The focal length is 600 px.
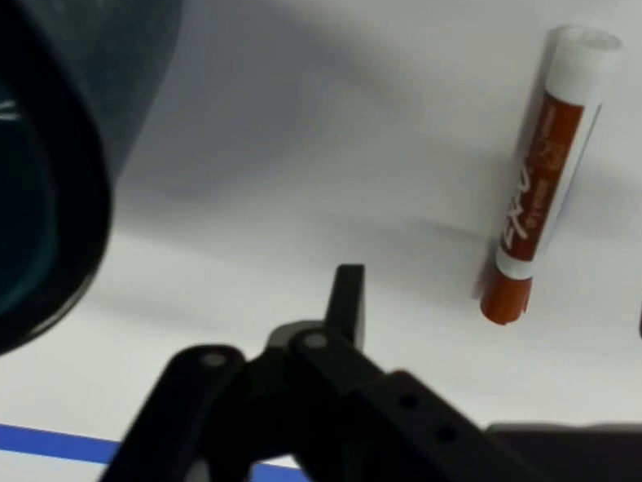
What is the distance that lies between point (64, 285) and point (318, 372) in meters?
0.048

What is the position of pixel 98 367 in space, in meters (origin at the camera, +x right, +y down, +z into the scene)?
(-0.096, 0.055, 0.276)

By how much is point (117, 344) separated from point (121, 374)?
0.85 inches

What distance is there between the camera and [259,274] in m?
0.237

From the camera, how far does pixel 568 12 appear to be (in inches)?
6.46

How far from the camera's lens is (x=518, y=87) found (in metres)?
0.180

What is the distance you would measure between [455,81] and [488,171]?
0.038 metres

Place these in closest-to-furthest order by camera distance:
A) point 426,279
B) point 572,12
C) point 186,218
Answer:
1. point 572,12
2. point 186,218
3. point 426,279

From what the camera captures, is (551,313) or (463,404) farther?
(463,404)

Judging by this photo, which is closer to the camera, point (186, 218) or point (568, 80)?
point (568, 80)

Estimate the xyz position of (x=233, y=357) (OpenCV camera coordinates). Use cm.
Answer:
(-1.6, 2.2, 11.6)

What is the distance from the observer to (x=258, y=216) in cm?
21.7

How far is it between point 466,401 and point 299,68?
7.76 inches

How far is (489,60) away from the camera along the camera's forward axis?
6.89 inches

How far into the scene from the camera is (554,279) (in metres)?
0.238

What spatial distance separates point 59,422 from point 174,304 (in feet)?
0.351

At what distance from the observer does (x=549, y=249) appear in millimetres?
227

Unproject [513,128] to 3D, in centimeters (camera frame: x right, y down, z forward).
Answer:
(6.3, -3.7, 19.0)

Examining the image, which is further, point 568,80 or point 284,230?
point 284,230

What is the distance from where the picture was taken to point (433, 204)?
212 mm

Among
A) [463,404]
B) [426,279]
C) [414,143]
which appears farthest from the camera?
[463,404]

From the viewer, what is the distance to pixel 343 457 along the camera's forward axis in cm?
10.2
